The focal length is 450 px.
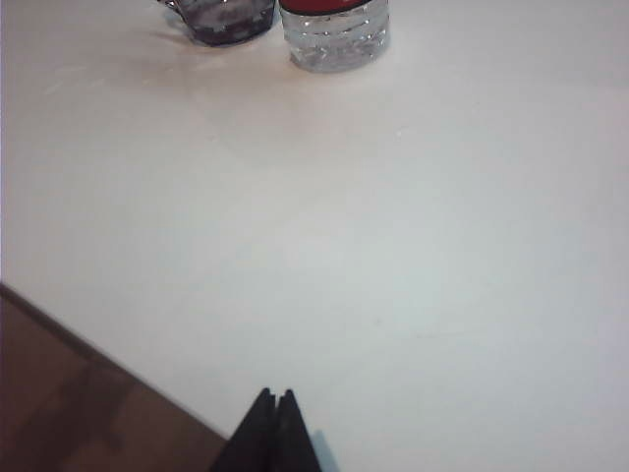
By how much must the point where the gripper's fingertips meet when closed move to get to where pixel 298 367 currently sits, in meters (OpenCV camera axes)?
(0.001, 0.008, 0.057)

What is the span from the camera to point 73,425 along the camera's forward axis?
154mm

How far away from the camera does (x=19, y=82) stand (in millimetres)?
338

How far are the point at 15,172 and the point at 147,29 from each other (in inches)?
6.56

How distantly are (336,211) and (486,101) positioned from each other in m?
0.101

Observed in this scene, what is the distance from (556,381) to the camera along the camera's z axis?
13.6 centimetres

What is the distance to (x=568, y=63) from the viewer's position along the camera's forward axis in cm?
23.6

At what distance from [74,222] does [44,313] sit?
52 mm

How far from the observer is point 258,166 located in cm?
22.5

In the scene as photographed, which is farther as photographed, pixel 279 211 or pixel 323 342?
pixel 279 211

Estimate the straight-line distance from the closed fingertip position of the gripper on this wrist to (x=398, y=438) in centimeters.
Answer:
5.5

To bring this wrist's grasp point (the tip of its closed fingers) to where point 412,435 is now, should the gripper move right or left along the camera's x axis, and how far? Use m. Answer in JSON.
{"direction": "right", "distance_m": 0.036}

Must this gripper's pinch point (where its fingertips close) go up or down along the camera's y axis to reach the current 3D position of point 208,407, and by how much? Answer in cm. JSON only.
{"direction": "down", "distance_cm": 2.0}

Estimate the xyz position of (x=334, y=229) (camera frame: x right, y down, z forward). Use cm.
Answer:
(0.6, -0.2, 19.0)

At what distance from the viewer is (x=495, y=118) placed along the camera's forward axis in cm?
21.8

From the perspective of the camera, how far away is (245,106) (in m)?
0.263

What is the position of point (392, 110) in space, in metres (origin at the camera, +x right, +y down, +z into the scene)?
(0.038, -0.065, 0.236)

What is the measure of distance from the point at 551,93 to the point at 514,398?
0.158m

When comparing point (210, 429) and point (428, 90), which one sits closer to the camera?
point (210, 429)

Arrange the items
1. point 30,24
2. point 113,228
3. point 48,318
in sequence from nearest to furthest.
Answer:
point 48,318 < point 113,228 < point 30,24

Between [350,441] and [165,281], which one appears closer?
[350,441]

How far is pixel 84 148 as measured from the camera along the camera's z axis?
263mm

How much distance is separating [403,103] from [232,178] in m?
0.098

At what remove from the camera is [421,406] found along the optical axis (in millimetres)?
138

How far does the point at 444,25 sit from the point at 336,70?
7.8cm

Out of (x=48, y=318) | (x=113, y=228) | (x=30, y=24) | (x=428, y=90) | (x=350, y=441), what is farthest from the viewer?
(x=30, y=24)

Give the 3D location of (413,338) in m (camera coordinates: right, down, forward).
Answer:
(0.032, 0.035, 0.152)
